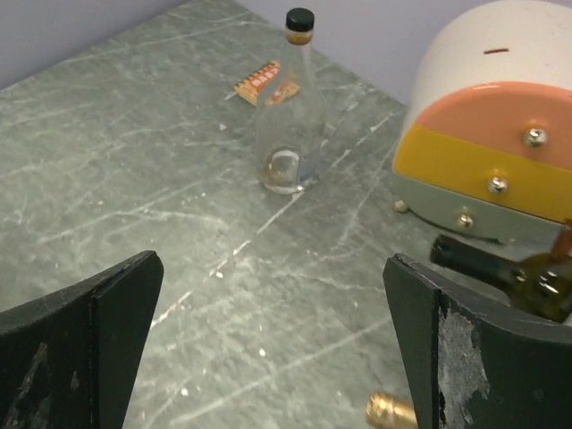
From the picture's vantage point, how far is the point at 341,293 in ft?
1.632

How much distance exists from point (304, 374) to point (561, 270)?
28.1 cm

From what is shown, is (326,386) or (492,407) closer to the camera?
(492,407)

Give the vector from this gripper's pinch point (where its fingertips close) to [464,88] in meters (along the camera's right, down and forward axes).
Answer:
(0.178, -0.140, 0.223)

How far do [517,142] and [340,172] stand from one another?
26.0 centimetres

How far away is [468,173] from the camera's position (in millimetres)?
444

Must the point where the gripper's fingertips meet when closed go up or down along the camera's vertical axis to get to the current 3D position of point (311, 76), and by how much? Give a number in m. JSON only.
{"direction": "up", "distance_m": 0.175}

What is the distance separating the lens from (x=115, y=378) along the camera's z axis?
11.3cm

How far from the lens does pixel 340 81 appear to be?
2.340 ft

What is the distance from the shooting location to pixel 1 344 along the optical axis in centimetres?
6.9

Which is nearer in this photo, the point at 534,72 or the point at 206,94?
the point at 534,72

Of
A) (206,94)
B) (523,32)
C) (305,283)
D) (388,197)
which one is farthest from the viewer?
(206,94)

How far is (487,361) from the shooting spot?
7.3 centimetres

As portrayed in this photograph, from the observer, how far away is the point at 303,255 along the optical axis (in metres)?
0.523

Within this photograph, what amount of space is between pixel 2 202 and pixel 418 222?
590mm

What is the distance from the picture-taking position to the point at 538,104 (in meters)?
0.354

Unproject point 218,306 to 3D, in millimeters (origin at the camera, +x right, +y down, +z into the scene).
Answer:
(-83, 113, 480)

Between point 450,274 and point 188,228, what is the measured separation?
0.361 meters

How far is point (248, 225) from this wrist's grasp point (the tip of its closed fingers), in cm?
39.6

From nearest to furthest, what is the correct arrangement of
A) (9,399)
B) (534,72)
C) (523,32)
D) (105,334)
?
1. (9,399)
2. (105,334)
3. (534,72)
4. (523,32)

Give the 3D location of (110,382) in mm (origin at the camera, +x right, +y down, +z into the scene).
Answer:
(-50, 47, 109)

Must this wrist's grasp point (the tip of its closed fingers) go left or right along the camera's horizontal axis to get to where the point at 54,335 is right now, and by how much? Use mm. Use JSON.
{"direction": "left", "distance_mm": 45}

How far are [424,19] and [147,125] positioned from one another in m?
0.462

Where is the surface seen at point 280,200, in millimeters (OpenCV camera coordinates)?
(-9, -20, 567)

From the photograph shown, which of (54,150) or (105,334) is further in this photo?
(54,150)

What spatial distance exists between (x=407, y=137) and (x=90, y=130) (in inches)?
19.17

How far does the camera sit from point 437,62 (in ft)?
1.475
